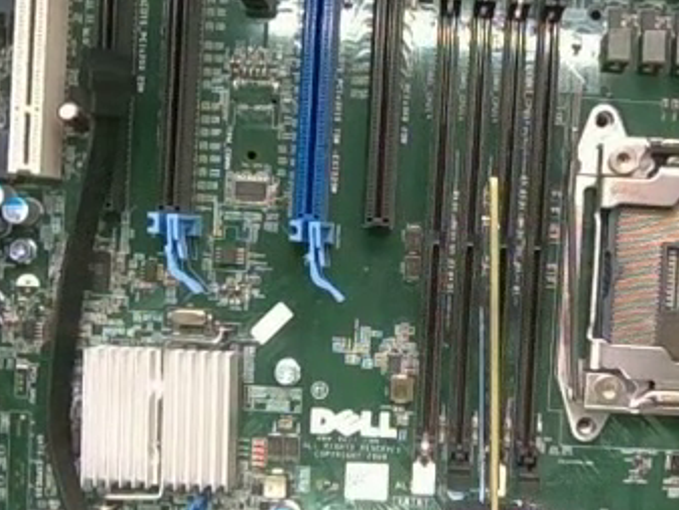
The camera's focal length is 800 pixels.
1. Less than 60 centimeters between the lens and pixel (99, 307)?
Yes
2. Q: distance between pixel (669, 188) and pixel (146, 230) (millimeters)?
About 160 millimeters
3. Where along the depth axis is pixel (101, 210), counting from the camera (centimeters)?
About 24.0 centimeters
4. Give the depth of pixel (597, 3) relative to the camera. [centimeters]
About 23.8 centimeters
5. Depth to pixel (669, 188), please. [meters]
About 0.229 meters
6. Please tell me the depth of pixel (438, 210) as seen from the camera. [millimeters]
About 241 millimeters
